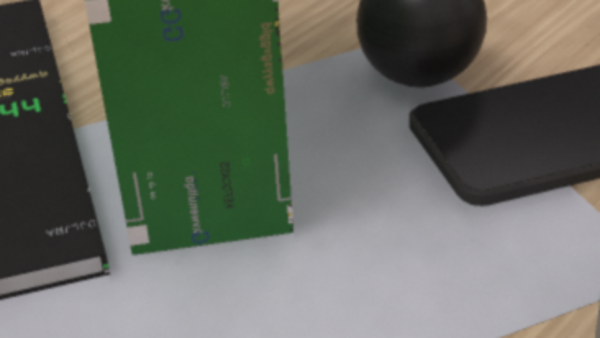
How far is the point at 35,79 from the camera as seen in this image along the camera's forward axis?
1.721 ft

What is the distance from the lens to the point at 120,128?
1.311ft

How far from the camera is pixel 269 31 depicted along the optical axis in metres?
0.386

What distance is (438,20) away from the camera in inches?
19.01

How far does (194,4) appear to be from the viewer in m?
0.376

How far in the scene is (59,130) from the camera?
489 mm

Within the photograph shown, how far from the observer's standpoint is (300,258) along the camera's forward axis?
42.9 cm
